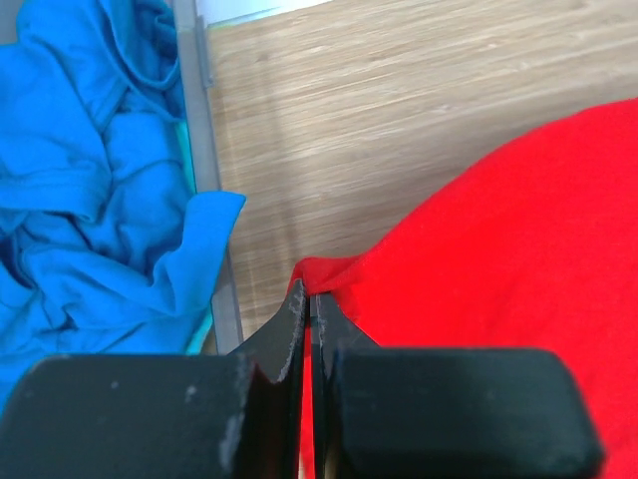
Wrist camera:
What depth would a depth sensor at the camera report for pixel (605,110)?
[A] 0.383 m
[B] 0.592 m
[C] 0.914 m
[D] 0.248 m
D
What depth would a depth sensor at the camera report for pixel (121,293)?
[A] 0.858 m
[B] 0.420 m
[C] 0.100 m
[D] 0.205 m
D
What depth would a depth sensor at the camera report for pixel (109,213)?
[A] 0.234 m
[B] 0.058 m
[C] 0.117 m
A
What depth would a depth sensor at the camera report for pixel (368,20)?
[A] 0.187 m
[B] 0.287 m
B
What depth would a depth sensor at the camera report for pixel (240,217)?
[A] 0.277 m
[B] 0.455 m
A
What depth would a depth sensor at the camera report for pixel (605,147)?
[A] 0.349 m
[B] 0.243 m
B
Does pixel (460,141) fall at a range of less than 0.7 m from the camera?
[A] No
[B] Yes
B
